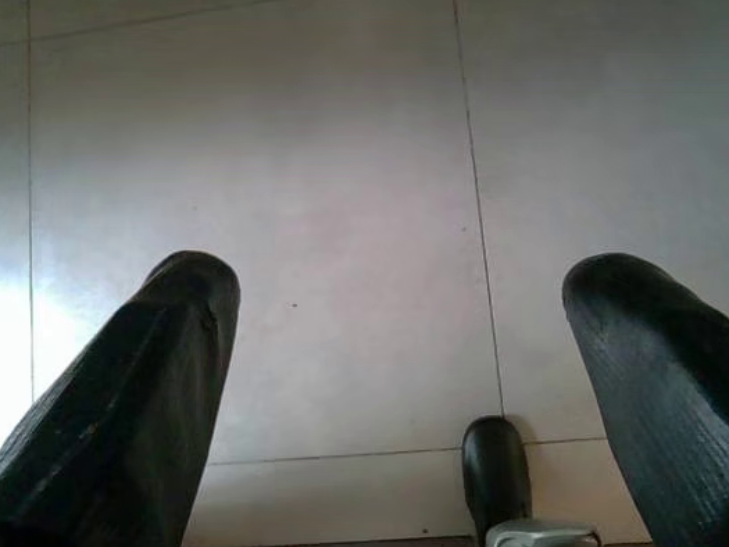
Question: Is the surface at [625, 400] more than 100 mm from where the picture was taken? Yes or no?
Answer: No.

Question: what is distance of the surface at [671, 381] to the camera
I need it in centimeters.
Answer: 6.9

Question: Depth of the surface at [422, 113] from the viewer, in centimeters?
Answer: 66.3

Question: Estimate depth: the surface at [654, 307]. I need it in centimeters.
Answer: 7.8

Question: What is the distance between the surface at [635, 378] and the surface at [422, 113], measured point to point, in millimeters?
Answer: 619

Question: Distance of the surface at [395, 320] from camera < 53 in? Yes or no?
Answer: Yes.

